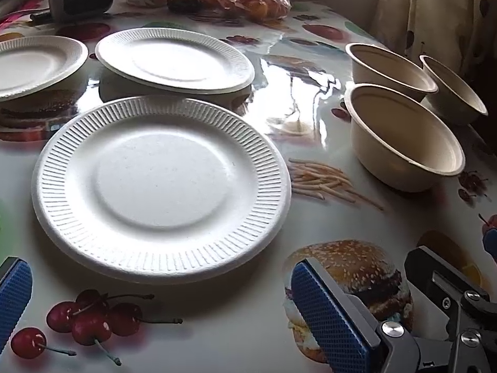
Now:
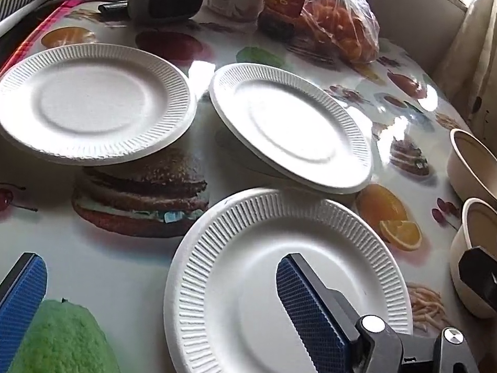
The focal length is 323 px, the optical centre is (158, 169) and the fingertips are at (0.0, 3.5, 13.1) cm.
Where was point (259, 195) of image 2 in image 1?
[122, 101]
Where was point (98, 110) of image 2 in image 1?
[15, 76]
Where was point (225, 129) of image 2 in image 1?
[113, 73]
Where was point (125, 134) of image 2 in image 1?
[30, 85]
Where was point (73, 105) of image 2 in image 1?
out of view
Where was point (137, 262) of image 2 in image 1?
[26, 155]
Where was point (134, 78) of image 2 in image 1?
[46, 54]
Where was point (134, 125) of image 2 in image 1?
[38, 79]
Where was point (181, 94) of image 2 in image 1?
[76, 54]
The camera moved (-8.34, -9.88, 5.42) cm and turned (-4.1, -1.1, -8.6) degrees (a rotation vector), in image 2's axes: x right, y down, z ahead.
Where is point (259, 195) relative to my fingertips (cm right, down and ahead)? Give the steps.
Match in image 1: (122, 101)
Lens distortion: small
Without the rotation = (122, 101) rotated by (4.1, 1.1, 8.6) degrees = (140, 72)
Shift in y = 72 − 195 = -123 px
Pixels from centre = 72 − 169 = -97 px
Depth = (focal length × move down − pixels from centre × move ahead) ÷ shift = (323 × (-9.88) − (-97) × 5.42) ÷ (-123) = (-3191.24 − (-525.74)) ÷ (-123) = -2665.5 ÷ (-123) = 21.7 cm
Right of the camera ≈ 7.0 cm
Down from the camera ≈ 1.8 cm
From the fingertips = (right, down, depth) − fingertips = (7.0, 1.8, 21.7) − (0.0, 3.5, 13.1) = (7.0, -1.7, 8.6) cm
Would the fingertips close on that exact spot? no
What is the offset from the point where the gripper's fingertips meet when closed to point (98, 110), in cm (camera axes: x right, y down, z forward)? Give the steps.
Match in image 1: (15, 76)
Lens distortion: too large to triangulate
Depth by eye ≈ 26.2 cm
Right of the camera ≈ -5.0 cm
Down from the camera ≈ -5.0 cm
From the fingertips = (right, down, depth) − fingertips = (-5.0, -5.0, 26.2) − (0.0, 3.5, 13.1) = (-5.0, -8.5, 13.1) cm
Would the fingertips close on that exact spot? no
